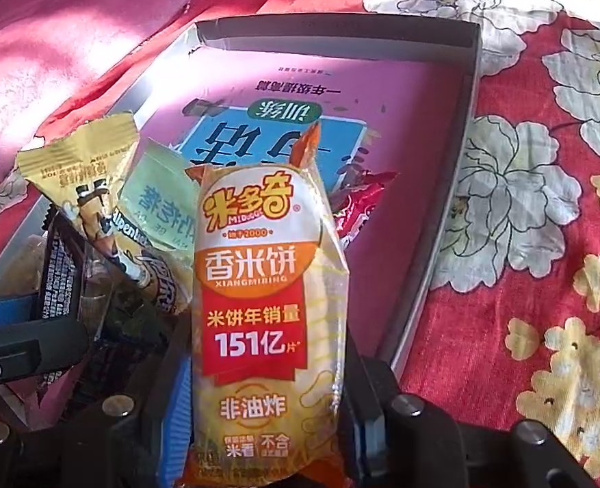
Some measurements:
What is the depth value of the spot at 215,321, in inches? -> roughly 3.8 in
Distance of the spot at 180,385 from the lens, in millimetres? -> roughly 88 mm
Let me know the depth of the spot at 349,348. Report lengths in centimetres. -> roughly 10.2 cm
